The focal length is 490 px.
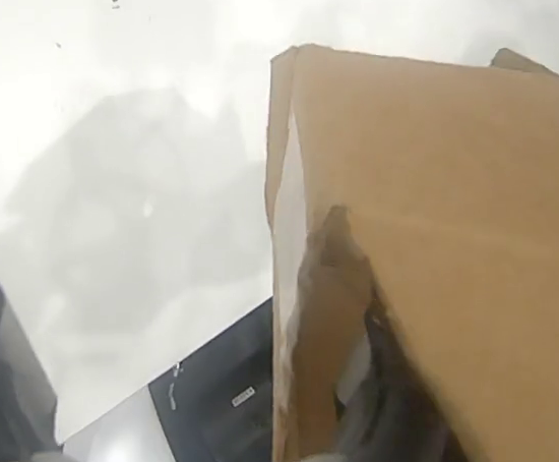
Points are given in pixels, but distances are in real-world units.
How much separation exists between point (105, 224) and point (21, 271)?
5.1 centimetres

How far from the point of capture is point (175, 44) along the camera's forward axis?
10.77 inches

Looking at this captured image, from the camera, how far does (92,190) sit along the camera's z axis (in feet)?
0.847

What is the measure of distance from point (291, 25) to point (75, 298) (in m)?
0.219

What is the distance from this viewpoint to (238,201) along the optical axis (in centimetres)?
31.1

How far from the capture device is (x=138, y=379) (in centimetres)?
28.8

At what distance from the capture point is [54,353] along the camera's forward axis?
257 millimetres

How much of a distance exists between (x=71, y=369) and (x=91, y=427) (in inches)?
1.49

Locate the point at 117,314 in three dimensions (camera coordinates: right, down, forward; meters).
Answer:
(-0.093, 0.049, 0.275)

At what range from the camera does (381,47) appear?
361 mm

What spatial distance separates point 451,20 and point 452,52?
0.025 metres

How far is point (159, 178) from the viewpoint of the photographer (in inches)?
10.99

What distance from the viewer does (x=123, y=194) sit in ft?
0.879

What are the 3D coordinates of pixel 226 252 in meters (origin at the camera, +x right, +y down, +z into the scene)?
(-0.034, 0.014, 0.310)

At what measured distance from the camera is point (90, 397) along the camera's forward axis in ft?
0.894

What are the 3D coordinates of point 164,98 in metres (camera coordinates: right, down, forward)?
(-0.067, -0.077, 0.274)
